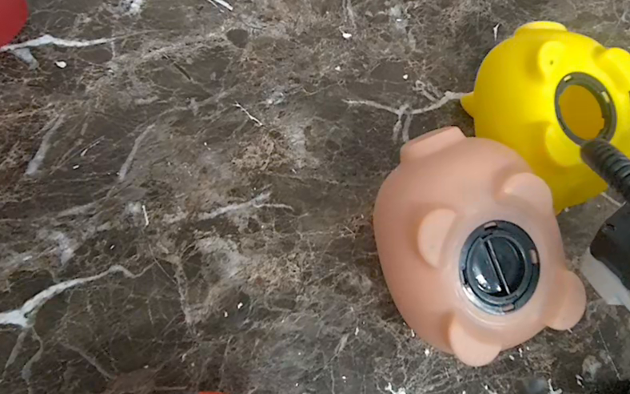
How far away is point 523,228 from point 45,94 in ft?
1.020

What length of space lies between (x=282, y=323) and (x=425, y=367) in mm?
94

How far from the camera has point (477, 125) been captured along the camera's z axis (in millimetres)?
370

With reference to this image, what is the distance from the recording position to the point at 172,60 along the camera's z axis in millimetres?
388

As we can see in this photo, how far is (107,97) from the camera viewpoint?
1.221 ft

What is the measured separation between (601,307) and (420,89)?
0.646ft

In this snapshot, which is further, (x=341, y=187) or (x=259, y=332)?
(x=341, y=187)

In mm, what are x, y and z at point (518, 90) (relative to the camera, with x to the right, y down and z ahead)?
(128, -63, 323)

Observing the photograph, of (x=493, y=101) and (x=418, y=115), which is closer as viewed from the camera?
(x=493, y=101)

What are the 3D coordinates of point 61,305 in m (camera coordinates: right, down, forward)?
(-0.143, 0.055, 0.329)

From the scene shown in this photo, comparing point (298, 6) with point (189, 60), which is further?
point (298, 6)

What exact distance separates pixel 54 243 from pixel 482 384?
27.5 centimetres

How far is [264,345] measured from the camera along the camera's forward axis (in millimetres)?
339

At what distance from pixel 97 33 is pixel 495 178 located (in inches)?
11.43

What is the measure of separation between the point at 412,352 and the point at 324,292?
6.6cm

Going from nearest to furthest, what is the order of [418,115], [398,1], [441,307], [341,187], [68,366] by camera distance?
[441,307]
[68,366]
[341,187]
[418,115]
[398,1]

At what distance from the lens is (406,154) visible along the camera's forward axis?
0.307 metres

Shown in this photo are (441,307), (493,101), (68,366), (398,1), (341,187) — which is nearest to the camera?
(441,307)

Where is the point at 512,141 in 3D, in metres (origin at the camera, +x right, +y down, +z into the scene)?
(0.124, -0.033, 0.327)

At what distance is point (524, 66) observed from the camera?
322mm

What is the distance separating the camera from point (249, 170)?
1.218 feet

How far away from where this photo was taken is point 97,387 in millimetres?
319

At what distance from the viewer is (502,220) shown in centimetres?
27.8
